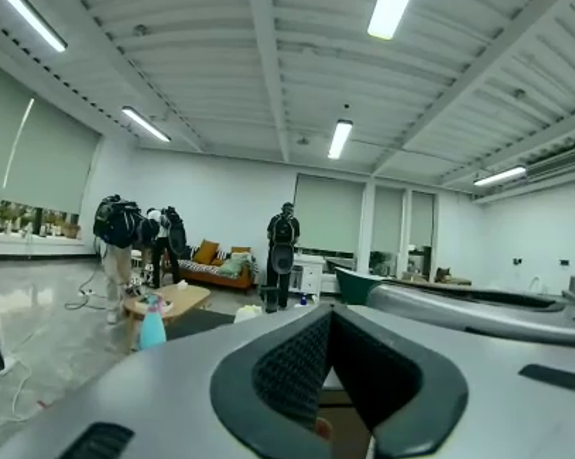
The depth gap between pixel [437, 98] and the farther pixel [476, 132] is 0.33 m.
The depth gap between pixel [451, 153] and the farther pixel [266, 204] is 1.77 m.
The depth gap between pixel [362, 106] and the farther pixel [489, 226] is 1.56 m.
